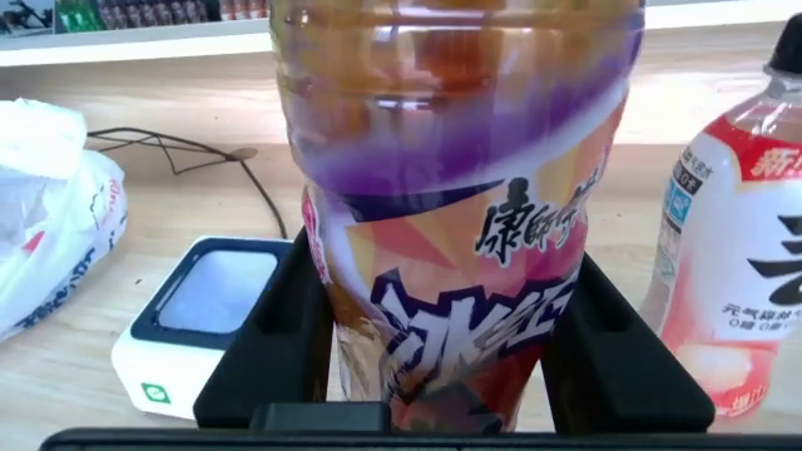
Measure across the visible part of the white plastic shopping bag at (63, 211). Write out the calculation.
Physical size ≈ 19.6 cm
Edge pixels: (63, 109), (63, 302)
Size in the image = 302 - 109 = 193 px
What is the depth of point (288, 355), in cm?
7.5
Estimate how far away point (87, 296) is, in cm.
38.1
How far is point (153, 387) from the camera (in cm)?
24.3
